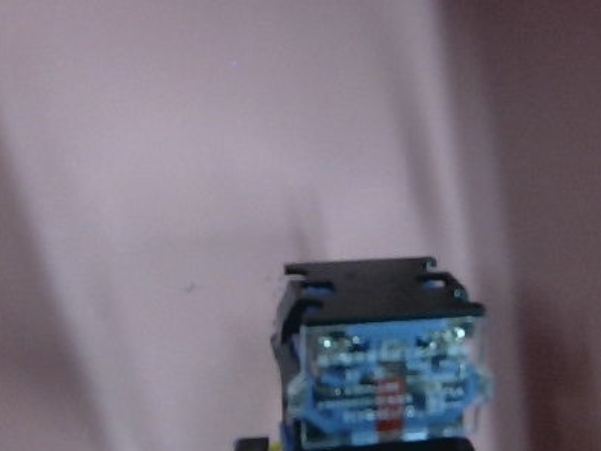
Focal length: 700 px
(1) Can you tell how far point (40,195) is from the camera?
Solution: around 15.6 cm
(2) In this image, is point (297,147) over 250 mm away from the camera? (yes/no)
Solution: no
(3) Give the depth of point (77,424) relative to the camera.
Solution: around 17.7 cm
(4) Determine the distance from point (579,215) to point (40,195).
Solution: around 12.8 cm
